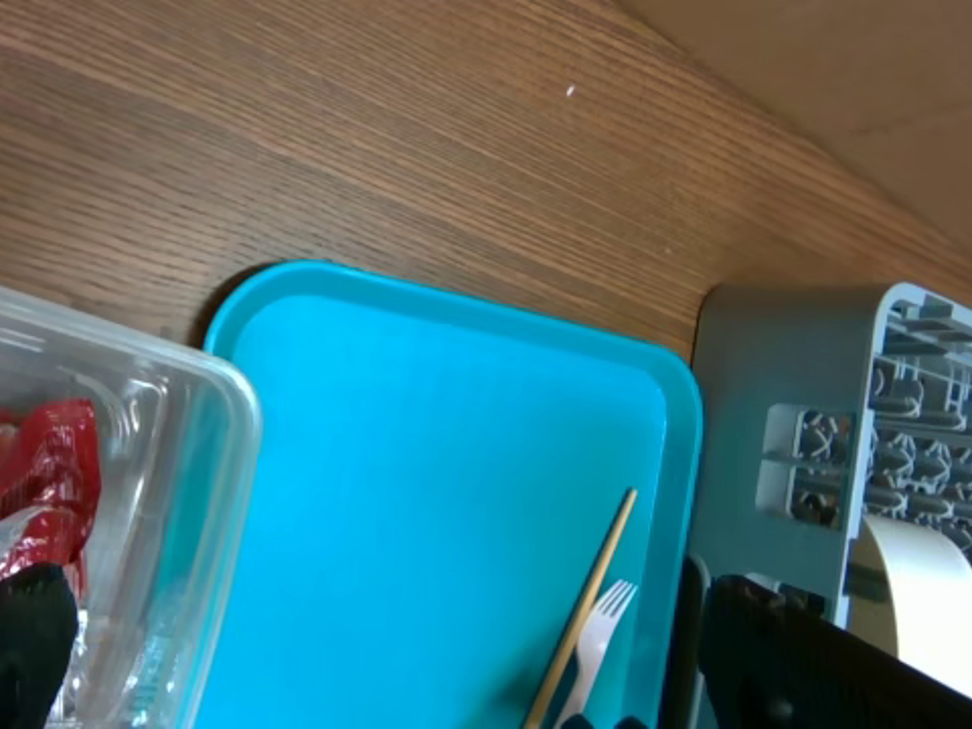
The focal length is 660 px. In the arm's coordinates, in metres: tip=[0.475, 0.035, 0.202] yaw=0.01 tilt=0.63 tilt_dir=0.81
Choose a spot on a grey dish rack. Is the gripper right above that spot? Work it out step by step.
Grey dish rack: at (865, 383)
Going straight down, the gripper lands at: (222, 477)
Gap right in the picture ≈ 0.323 m
Gap up in the picture ≈ 0.022 m
Picture right, in the arm's axes = (cos(yaw), sin(yaw)) = (cos(0.01), sin(0.01)) = (1.000, 0.010)
Picture up, in the arm's axes = (-sin(yaw), cos(yaw)) = (-0.010, 1.000)
Move = gap right × picture right + gap up × picture up = 0.323 × (1.000, 0.010) + 0.022 × (-0.010, 1.000) = (0.323, 0.025) m
Target = tip + move = (0.475, 0.035) + (0.323, 0.025) = (0.798, 0.060) m
Length of the move = √(0.323² + 0.025²) = 0.324 m
Lined up (within 0.02 m)? 0.324 ≥ 0.02, so no
